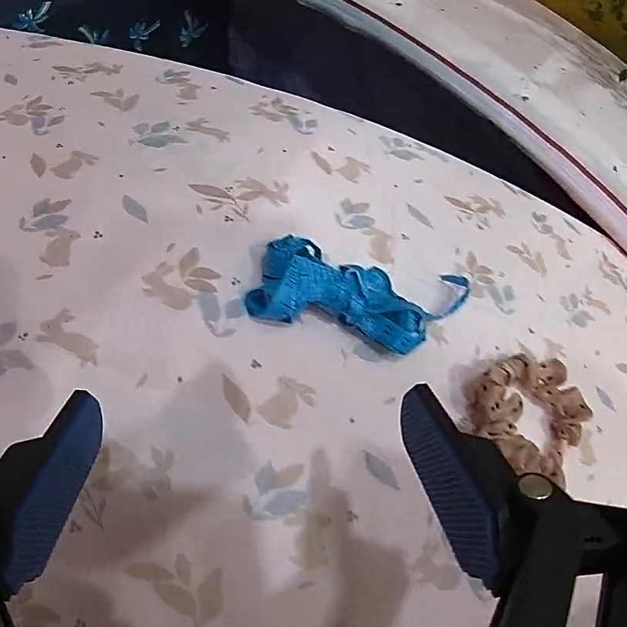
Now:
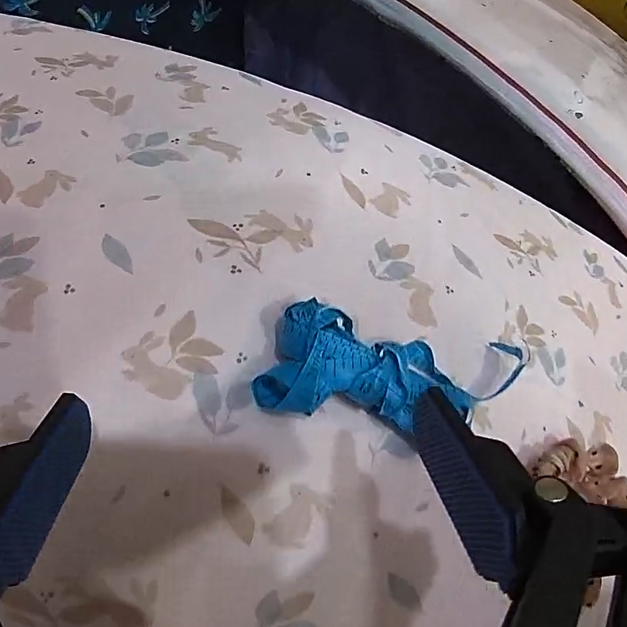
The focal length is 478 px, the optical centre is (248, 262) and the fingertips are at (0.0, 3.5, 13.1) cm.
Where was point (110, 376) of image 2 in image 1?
[133, 294]
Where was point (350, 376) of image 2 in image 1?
[320, 289]
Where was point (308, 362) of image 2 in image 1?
[287, 276]
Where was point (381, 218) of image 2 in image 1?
[345, 183]
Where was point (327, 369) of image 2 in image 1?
[302, 283]
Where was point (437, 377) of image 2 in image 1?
[394, 297]
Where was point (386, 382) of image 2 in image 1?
[350, 294]
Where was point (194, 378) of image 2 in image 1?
[199, 295]
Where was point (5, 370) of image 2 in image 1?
[48, 294]
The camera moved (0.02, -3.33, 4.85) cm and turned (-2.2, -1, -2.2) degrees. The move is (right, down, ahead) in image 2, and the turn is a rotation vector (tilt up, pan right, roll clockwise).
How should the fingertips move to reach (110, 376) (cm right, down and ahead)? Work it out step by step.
Same point in image 1: (133, 294)
Lens distortion: small
Corrected for the turn = (133, 294) rotated by (2.2, 1, 2.2) degrees = (141, 271)
Parallax in y = 271 - 376 = -105 px
Pixels from centre = 271 - 262 = 9 px
Depth = (focal length · move down - pixels from centre · move ahead) / parallax = (478 · (-3.33) - 9 · 4.85) / (-105) = (-1591.74 - 43.65) / (-105) = -1635.39 / (-105) = 15.6 cm
Right of the camera ≈ -4.7 cm
Down from the camera ≈ 3.9 cm
From the fingertips = (right, down, depth) - fingertips = (-4.7, 3.9, 15.6) - (0.0, 3.5, 13.1) = (-4.7, 0.4, 2.5) cm
Between the fingers? no
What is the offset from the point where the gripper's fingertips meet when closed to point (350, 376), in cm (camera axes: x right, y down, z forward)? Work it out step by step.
Same point in image 1: (320, 289)
Lens distortion: small
Corrected for the turn = (320, 289) rotated by (2.2, 1, 2.2) degrees = (328, 274)
Parallax in y = 274 - 376 = -102 px
Pixels from centre = 274 - 262 = 12 px
Depth = (focal length · move down - pixels from centre · move ahead) / parallax = (478 · (-3.33) - 12 · 4.85) / (-102) = (-1591.74 - 58.2) / (-102) = -1649.94 / (-102) = 16.2 cm
Right of the camera ≈ 3.6 cm
Down from the camera ≈ 4.0 cm
From the fingertips = (right, down, depth) - fingertips = (3.6, 4.0, 16.2) - (0.0, 3.5, 13.1) = (3.6, 0.5, 3.1) cm
Between the fingers? no
